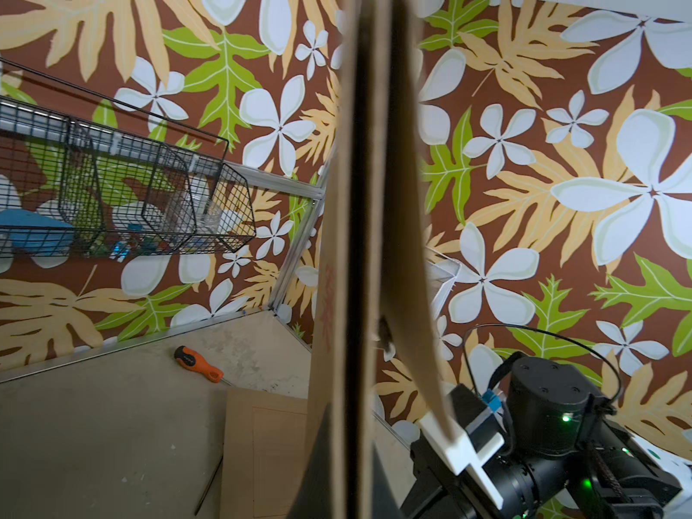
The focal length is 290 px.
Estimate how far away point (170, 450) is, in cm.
47.4
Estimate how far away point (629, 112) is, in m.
0.522
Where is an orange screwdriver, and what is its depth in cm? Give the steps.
Pixel: (191, 361)
Edge pixels: (175, 352), (222, 376)
Size in pixels = √((222 − 175)² + (376 − 352)²) = 53 px
True size ≈ 10.9 cm
Distance = focal length × true size / size in pixels = 290 × 10.9 / 53 = 59.6 cm
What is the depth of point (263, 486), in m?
0.480
